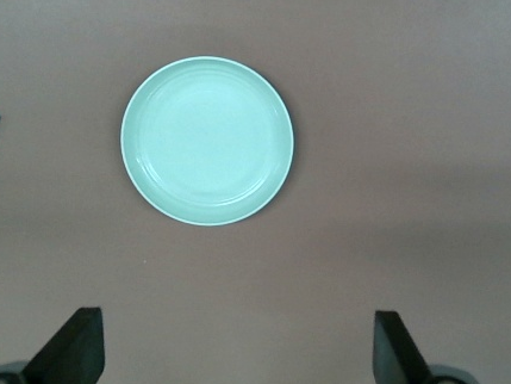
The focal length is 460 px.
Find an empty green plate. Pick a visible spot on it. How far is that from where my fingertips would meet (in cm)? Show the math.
Where the fingertips would meet: at (243, 321), depth ≈ 16.4 cm
Empty green plate: at (206, 140), depth ≈ 55.3 cm
Ahead = object depth - fingertip depth = 55.3 - 16.4 = 38.9 cm
Right of the fingertips ≈ -6.9 cm
Down from the fingertips ≈ -7.6 cm
Distance = sqrt(ahead^2 + right^2 + down^2) = sqrt(38.9^2 + (-6.9)^2 + (-7.6)^2) = 40.2 cm
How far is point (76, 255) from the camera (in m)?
0.589
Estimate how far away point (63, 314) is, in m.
0.606
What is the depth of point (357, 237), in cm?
58.5
